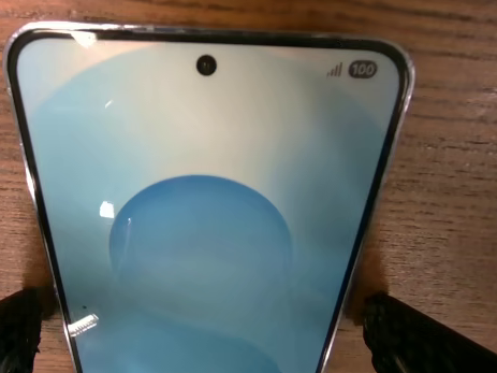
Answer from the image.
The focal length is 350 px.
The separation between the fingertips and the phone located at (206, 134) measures 0.050 metres.
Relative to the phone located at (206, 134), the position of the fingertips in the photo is lower.
